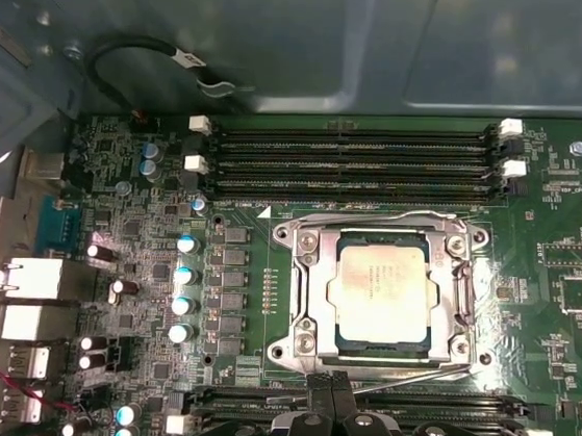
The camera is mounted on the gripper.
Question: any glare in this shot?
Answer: Yes, some on the shiny metal parts

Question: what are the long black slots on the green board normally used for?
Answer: Holding memory (RAM) modules

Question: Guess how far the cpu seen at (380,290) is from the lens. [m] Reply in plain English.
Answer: Approximately 0.183 m.

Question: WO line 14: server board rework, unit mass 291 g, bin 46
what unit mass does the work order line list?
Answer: 291 g

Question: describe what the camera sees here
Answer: A green motherboard inside a metal case, with a processor clamped in its socket, long black slots above and below it, ports on the left, and dark gripper fingers at the bottom edge.

